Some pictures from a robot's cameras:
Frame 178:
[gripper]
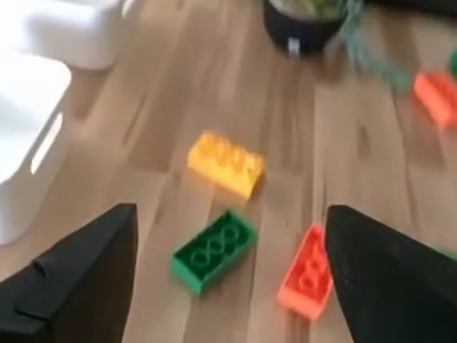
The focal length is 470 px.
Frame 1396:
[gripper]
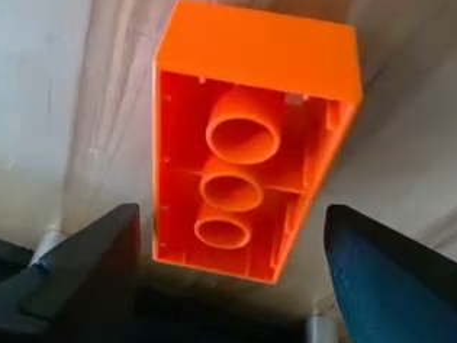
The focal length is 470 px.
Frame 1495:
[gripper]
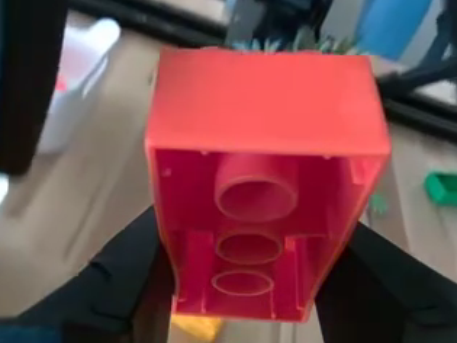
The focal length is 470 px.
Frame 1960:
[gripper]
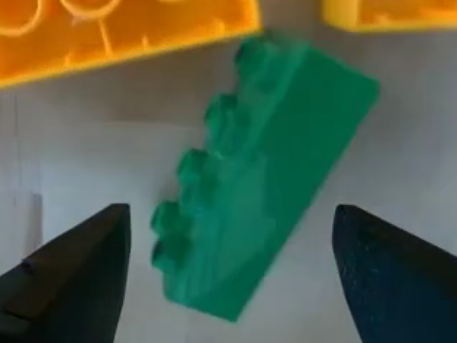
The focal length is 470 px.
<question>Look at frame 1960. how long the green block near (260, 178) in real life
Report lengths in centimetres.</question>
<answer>6.6cm</answer>
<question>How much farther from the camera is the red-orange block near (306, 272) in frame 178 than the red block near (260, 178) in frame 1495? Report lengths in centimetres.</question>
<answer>28.1cm</answer>
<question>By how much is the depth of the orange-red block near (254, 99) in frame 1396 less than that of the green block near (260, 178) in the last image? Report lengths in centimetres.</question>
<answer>2.3cm</answer>
